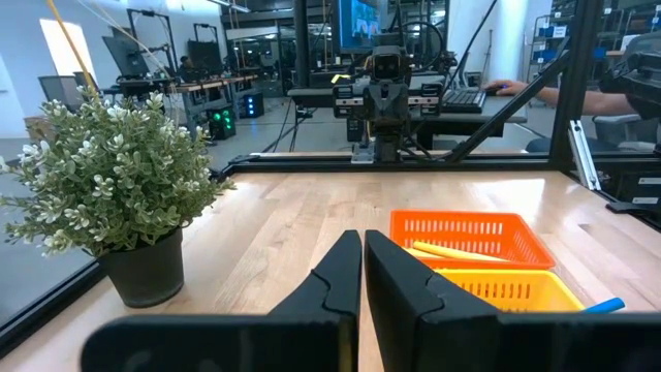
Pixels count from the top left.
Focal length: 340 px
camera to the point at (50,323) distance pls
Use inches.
13.7

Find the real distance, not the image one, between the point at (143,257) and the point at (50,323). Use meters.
0.132

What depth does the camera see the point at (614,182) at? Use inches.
27.5

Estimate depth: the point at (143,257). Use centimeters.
32.9

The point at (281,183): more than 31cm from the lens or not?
yes

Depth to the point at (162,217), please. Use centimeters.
28.6

